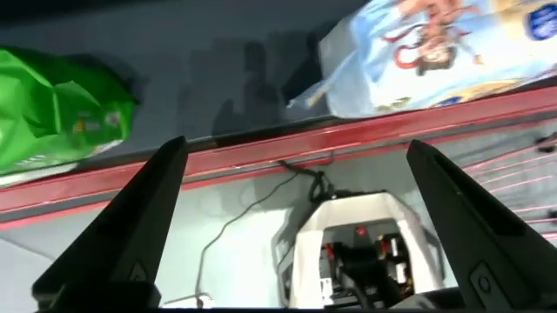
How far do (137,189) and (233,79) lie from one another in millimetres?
180

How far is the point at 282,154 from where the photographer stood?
279 millimetres

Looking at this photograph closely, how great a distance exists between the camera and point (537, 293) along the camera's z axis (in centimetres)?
6.6

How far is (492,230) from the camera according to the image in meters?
0.079

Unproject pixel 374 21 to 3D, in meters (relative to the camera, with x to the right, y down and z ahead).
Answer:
(0.053, -0.076, 0.155)

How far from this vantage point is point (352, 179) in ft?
3.910

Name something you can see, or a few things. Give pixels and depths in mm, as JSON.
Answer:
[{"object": "green pack", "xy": [57, 109], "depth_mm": 151}]

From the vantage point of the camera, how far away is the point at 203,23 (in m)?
0.256

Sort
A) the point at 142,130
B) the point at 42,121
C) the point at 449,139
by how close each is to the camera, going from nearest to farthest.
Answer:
1. the point at 42,121
2. the point at 142,130
3. the point at 449,139

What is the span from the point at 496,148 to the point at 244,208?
1.050 meters

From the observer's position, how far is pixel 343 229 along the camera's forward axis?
0.970 m

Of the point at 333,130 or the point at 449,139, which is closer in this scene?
the point at 333,130

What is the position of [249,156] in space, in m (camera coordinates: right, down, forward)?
(-0.026, -0.004, 0.271)

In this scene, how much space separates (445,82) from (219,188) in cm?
104.2

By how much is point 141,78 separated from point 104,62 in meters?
0.036

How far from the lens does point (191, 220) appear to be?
1153 mm

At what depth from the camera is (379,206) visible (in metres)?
0.985
